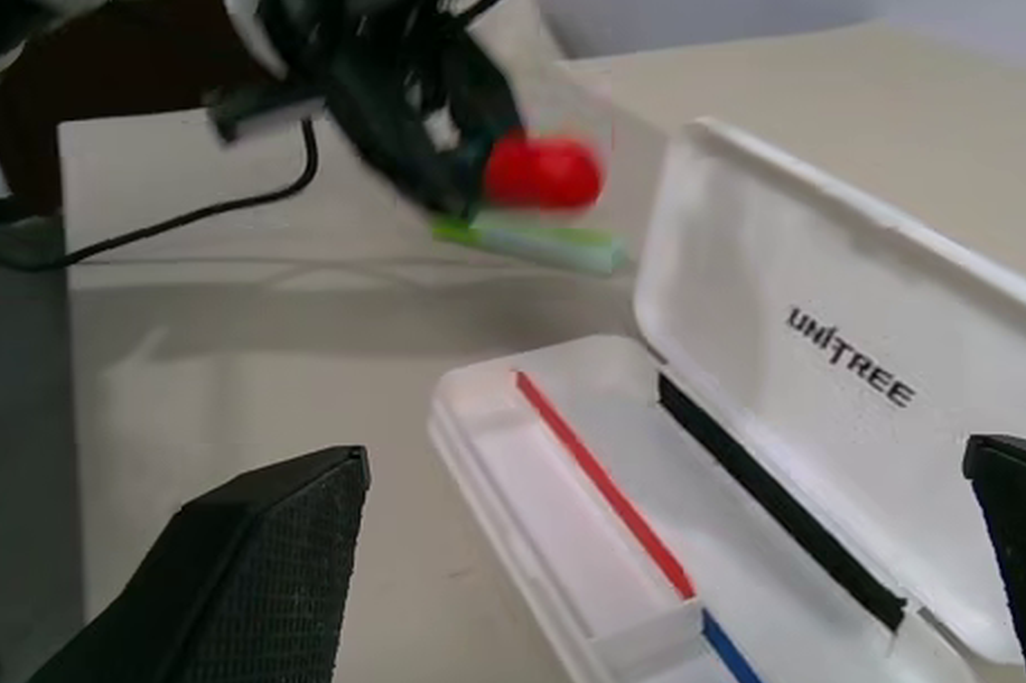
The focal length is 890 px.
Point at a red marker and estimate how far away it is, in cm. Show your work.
Location: (534, 173)
Endpoints: (541, 209), (545, 140)
Apparent size = √((545 - 541)² + (209 - 140)²) = 69 px
True size ≈ 1.6 cm
Depth = focal length × true size / apparent size = 890 × 1.6 / 69 = 20.6 cm
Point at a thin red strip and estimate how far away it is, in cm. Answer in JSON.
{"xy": [529, 390], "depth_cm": 32.6}
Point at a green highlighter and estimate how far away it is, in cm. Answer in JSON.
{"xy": [529, 238], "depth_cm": 44.1}
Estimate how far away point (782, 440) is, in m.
0.291
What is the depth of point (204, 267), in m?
0.435
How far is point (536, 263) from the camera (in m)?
0.442
